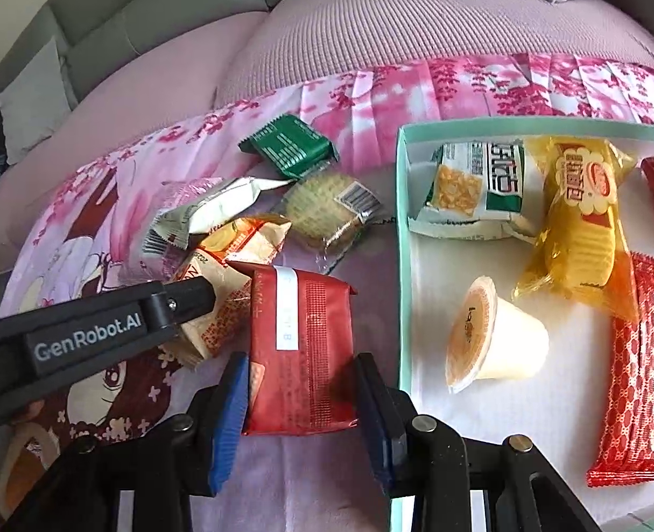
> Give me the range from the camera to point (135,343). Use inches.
~2.9 inches
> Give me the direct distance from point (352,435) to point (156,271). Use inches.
~6.2 inches
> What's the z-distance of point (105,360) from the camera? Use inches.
~2.5 inches
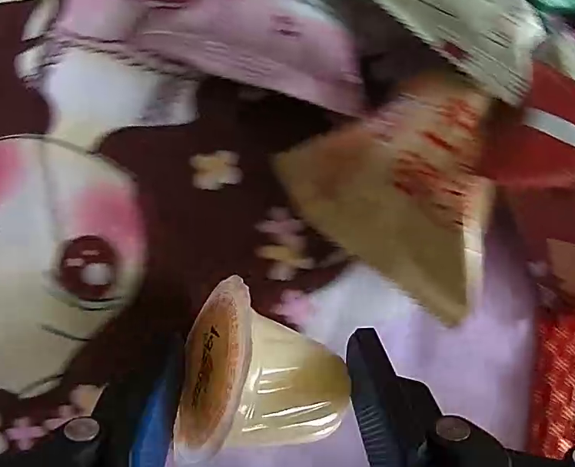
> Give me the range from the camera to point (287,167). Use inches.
~5.2 inches
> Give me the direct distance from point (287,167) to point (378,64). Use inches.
~2.3 inches
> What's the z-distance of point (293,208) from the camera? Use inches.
~5.6 inches
